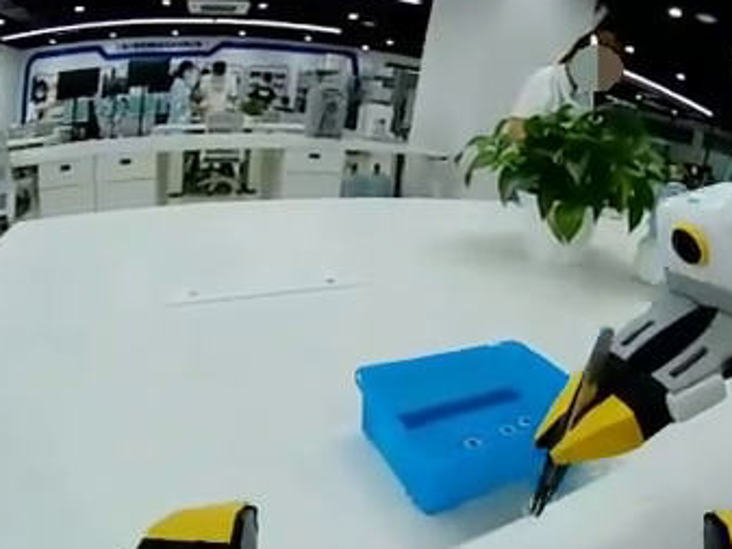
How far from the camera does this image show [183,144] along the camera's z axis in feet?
8.22

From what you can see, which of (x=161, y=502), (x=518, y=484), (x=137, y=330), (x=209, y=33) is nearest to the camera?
(x=161, y=502)

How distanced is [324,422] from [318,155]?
8.293ft

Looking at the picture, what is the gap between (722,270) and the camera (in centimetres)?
17.8

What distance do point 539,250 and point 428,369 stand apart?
0.59 m

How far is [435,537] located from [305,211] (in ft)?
2.89

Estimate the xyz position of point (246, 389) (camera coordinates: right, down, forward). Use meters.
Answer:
(-0.113, 0.102, 0.405)

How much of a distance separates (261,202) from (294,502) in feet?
2.99

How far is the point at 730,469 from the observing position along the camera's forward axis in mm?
284

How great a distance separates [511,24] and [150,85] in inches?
152.81

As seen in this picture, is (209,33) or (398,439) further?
(209,33)

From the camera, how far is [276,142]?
2.67 meters

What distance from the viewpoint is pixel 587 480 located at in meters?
0.30

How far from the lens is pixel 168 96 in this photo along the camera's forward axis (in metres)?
4.50

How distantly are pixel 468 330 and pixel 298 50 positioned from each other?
5.41 m

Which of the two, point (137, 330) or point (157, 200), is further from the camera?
point (157, 200)

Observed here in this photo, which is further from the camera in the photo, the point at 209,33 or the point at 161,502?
the point at 209,33

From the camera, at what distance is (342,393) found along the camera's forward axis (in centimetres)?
40.9

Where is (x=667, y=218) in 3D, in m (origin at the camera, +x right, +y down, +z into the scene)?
(0.158, -0.032, 0.204)

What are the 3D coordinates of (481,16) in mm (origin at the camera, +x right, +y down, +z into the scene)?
(702, -1830, 2797)

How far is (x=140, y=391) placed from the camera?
0.38 meters

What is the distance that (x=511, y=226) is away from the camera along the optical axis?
1079 millimetres

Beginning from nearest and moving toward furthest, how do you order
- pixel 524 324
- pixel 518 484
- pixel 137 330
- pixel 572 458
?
pixel 572 458 < pixel 518 484 < pixel 137 330 < pixel 524 324
